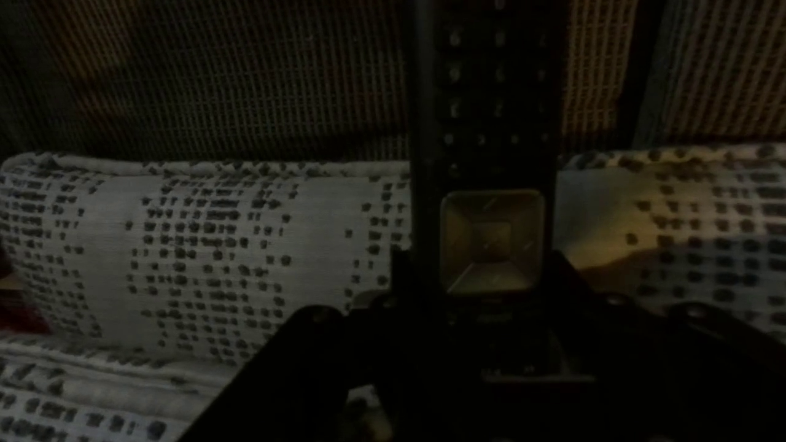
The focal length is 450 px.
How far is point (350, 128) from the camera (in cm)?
24.4
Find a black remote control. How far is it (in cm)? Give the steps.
Position in the image: (484, 43)
Endpoints: (410, 151), (556, 151)
Span in the image = 556 - 410 = 146 px
True span ≈ 4.4 cm
Distance = focal length × true span / span in the image = 450 × 4.4 / 146 = 13.6 cm
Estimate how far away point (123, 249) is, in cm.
22.8
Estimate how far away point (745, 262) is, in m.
0.155
